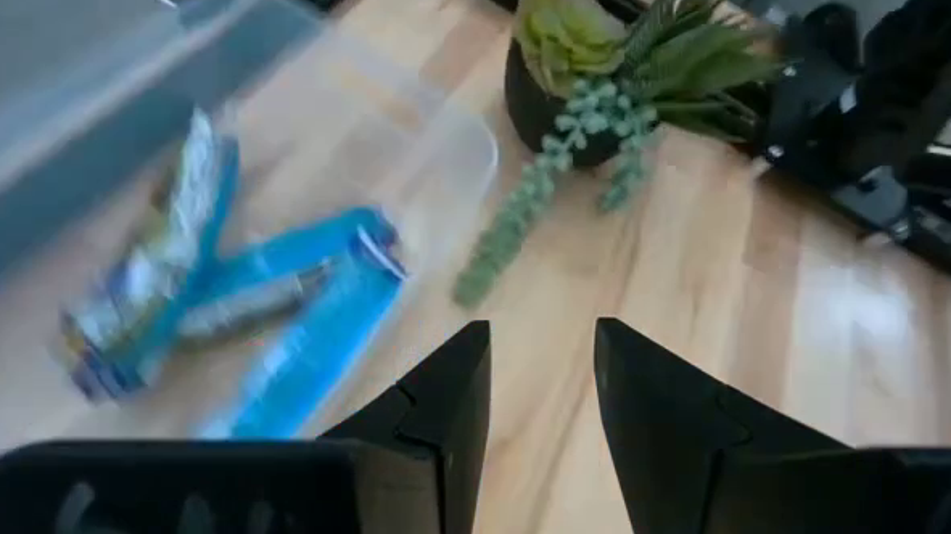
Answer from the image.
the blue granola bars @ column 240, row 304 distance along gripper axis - 0.101 m
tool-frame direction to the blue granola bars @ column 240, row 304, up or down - Down
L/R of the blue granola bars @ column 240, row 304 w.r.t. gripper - Left
